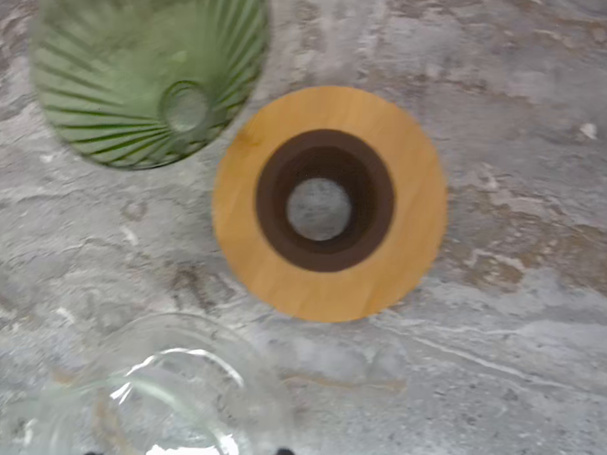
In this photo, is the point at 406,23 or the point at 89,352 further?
the point at 406,23

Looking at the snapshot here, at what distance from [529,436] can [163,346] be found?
0.553 ft

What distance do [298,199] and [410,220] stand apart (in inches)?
2.16

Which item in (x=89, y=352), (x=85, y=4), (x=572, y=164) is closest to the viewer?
(x=85, y=4)

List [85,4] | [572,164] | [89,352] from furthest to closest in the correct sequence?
[572,164]
[89,352]
[85,4]

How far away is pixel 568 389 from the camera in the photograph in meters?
0.225

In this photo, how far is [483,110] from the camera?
23.9 centimetres

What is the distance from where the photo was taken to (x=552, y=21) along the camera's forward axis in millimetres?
245

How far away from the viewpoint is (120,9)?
0.174 m

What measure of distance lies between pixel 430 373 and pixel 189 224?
13.3 cm

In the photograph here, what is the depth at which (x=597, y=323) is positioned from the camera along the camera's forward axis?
22.9 centimetres

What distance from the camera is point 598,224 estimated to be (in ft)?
0.769

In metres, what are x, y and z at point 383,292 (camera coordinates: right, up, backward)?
(0.031, -0.026, -0.200)

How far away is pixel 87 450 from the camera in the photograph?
210 mm

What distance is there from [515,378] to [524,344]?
0.58 inches

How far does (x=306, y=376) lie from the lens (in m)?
0.220

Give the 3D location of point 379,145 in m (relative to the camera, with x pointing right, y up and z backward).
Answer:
(0.030, 0.034, -0.208)

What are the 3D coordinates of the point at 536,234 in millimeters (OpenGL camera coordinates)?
(100, -3, -233)

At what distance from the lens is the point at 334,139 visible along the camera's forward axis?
0.207m

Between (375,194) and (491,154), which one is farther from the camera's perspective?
(491,154)

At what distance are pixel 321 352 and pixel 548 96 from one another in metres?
0.154

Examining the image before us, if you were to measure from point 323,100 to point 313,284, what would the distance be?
78 millimetres

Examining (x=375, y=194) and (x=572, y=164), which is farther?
(x=572, y=164)
